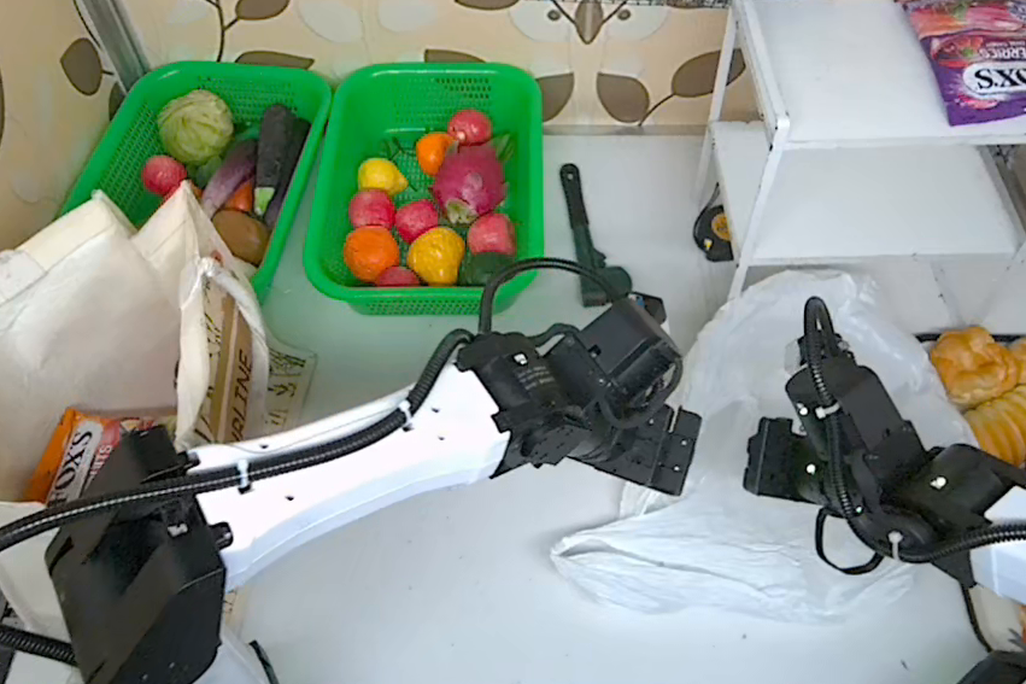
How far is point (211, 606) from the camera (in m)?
0.426
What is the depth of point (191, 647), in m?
0.447
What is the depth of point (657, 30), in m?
1.134
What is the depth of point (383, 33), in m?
1.137
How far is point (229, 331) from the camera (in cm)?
84.5
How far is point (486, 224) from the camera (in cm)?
104.8
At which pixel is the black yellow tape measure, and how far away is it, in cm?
(708, 229), 109.9 cm
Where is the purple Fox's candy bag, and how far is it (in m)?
(996, 56), 0.788 m
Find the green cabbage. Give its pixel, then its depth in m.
(195, 126), 1.119 m
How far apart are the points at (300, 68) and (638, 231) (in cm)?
49.5
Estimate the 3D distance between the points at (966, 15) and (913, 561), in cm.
50.1
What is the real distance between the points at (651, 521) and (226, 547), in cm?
50.7
